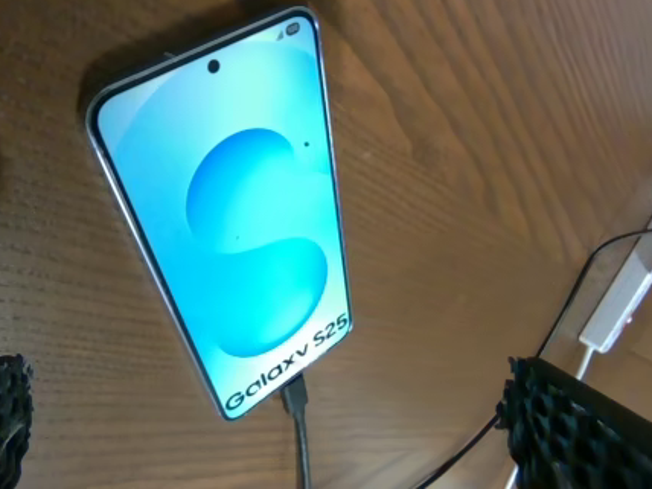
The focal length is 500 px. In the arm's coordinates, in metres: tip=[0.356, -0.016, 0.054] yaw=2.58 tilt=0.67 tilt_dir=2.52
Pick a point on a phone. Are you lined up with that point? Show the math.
Phone: pixel (207, 125)
Spot straight below the gripper: (115, 247)
Error right in the picture ≈ 0.026 m
Error up in the picture ≈ 0.033 m
Picture right, in the arm's axes = (cos(yaw), sin(yaw)) = (cos(2.58), sin(2.58)) = (-0.846, 0.533)
Picture up, in the arm's axes = (-sin(yaw), cos(yaw)) = (-0.533, -0.846)
Move = error right × picture right + error up × picture up = 0.026 × (-0.846, 0.533) + 0.033 × (-0.533, -0.846) = (-0.040, -0.014) m
New position = tip + move = (0.356, -0.016) + (-0.040, -0.014) = (0.316, -0.030) m
Distance to move = √((-0.040)² + (-0.014)²) = 0.042 m
Lined up (within 0.02 m)? 0.042 ≥ 0.02, so no
